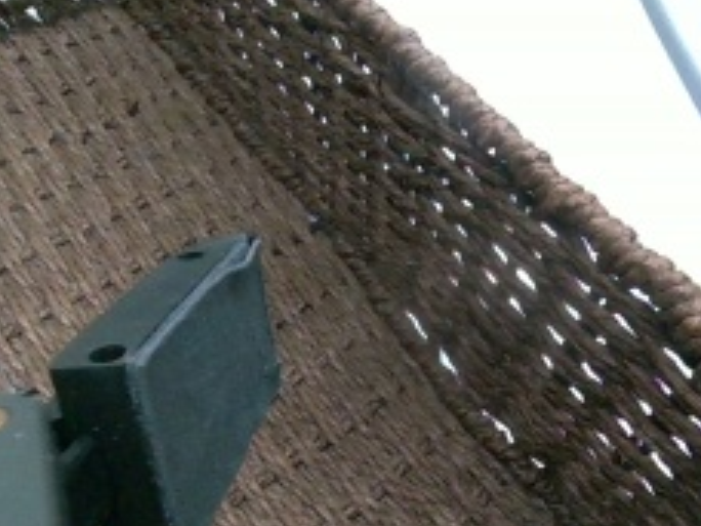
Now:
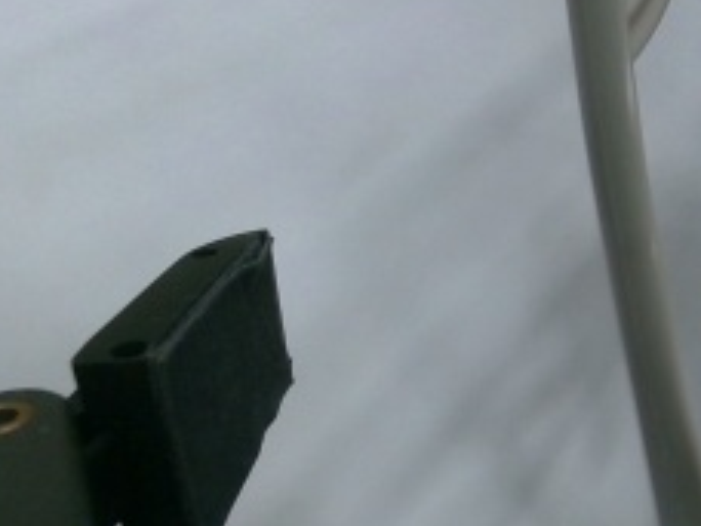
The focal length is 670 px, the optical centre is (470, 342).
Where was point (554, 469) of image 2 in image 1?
out of view
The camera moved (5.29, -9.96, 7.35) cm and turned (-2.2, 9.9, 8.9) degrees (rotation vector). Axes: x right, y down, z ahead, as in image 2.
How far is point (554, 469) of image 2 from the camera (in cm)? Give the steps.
Match in image 1: out of view, so can't triangulate
Estimated depth ≈ 25.3 cm
